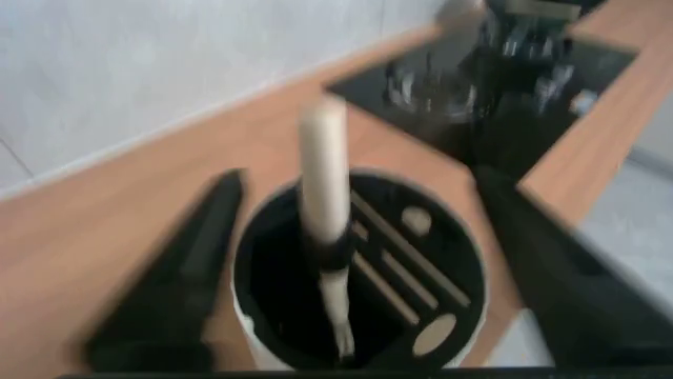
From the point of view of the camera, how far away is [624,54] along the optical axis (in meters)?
0.859

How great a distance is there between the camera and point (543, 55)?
0.718 metres

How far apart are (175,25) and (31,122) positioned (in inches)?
8.95

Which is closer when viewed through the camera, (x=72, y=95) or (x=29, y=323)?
(x=29, y=323)

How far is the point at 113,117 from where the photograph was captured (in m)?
0.502

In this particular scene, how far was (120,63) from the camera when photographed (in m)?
0.469

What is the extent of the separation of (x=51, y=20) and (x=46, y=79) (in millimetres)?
71

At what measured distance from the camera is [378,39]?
842 mm

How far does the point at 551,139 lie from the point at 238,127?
548 mm

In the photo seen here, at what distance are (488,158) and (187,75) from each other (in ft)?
1.649

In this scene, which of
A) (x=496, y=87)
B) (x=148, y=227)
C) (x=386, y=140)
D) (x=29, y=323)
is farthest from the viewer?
(x=496, y=87)

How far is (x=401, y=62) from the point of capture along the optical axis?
2.555 feet

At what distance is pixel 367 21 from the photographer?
778 mm

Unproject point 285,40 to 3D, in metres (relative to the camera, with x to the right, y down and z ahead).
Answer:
(-0.091, -0.289, 0.645)

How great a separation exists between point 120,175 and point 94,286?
7.20 inches

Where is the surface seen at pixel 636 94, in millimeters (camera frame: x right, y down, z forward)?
(653, -213, 720)

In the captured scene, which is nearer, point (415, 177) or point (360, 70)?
point (415, 177)

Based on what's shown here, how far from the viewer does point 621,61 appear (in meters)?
0.830

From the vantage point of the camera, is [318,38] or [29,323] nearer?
[29,323]

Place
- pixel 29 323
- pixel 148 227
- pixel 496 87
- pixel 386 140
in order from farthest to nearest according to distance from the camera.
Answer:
pixel 496 87 → pixel 386 140 → pixel 148 227 → pixel 29 323

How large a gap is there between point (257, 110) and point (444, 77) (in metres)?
0.404

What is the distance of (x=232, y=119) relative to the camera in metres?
0.597

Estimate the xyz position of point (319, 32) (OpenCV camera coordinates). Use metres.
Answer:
(-0.029, -0.328, 0.693)
